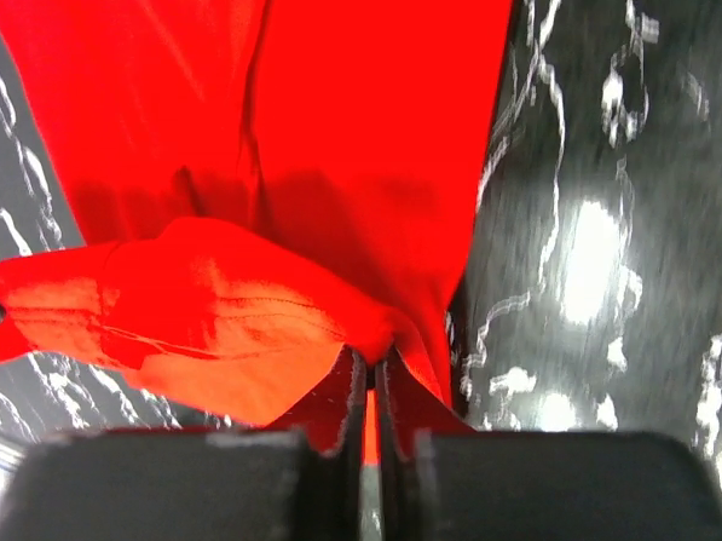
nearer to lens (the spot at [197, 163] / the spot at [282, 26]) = spot at [282, 26]
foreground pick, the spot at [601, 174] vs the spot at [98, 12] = spot at [601, 174]
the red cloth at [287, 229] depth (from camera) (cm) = 22.6
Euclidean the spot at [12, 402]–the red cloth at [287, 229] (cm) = 49.1
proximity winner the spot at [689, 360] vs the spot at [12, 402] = spot at [689, 360]
